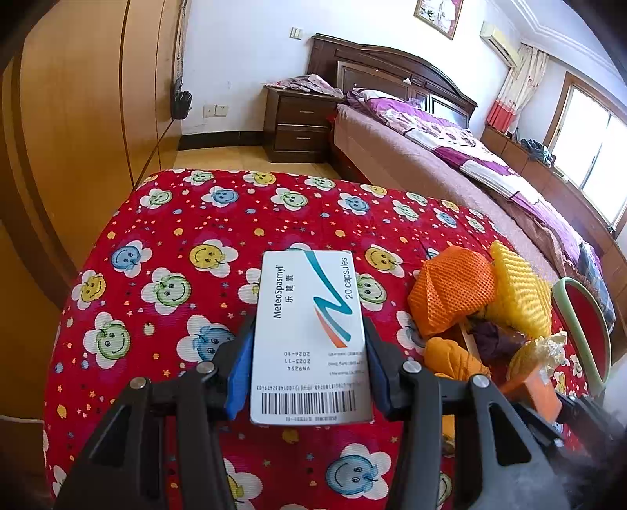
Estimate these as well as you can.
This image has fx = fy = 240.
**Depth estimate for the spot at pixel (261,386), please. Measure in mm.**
86

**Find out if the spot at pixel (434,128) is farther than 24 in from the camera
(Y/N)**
Y.

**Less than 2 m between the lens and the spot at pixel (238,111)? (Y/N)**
Y.

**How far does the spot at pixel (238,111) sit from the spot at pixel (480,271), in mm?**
1835

